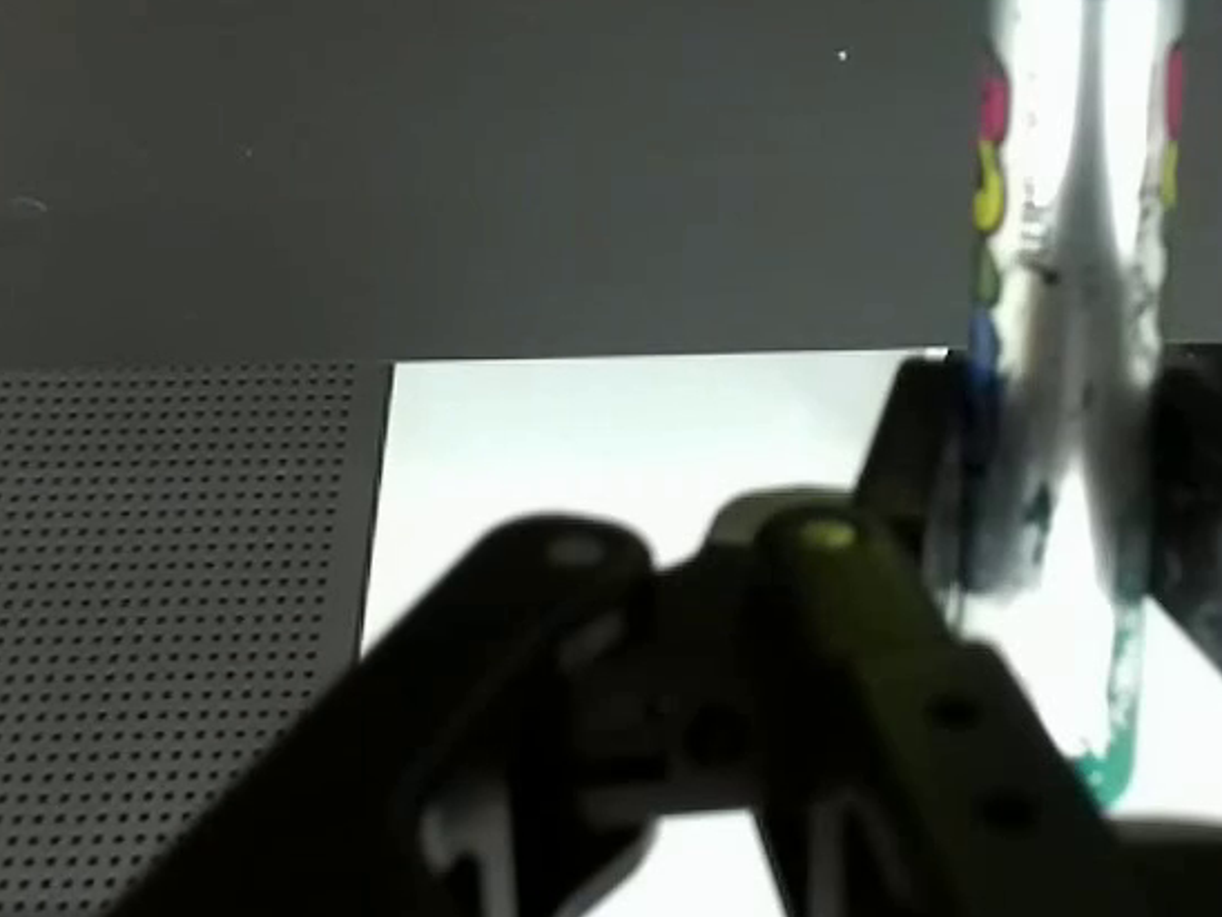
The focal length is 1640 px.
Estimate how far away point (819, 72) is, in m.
0.368
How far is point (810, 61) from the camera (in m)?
0.365
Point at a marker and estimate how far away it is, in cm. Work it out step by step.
Location: (1075, 146)
Opposite edges: (977, 172), (1173, 187)
Size in pixels = √((1173 − 977)² + (187 − 172)²) = 197 px
Actual size ≈ 1.8 cm
Distance from the camera = focal length × actual size / size in pixels = 1640 × 1.8 / 197 = 15.0 cm
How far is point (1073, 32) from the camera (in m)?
0.148
